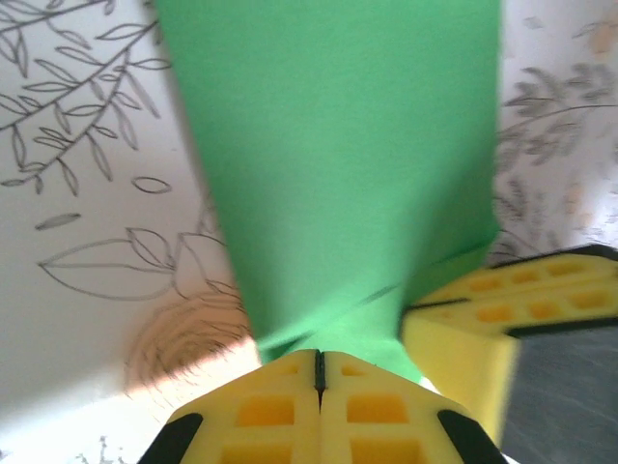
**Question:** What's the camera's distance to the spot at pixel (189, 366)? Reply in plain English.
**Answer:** Along the camera's viewing axis, the spot at pixel (189, 366) is 0.097 m out.

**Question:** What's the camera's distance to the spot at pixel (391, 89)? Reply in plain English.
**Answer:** Along the camera's viewing axis, the spot at pixel (391, 89) is 0.103 m out.

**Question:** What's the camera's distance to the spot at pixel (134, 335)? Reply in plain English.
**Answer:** Along the camera's viewing axis, the spot at pixel (134, 335) is 0.088 m out.

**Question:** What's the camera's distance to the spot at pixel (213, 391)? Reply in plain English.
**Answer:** Along the camera's viewing axis, the spot at pixel (213, 391) is 0.071 m out.

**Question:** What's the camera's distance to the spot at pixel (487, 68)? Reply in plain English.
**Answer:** Along the camera's viewing axis, the spot at pixel (487, 68) is 0.117 m out.

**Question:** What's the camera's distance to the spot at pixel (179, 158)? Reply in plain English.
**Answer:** Along the camera's viewing axis, the spot at pixel (179, 158) is 0.082 m out.

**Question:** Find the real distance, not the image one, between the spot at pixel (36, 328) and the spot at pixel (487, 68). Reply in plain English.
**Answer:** From the spot at pixel (36, 328) to the spot at pixel (487, 68) it is 0.139 m.

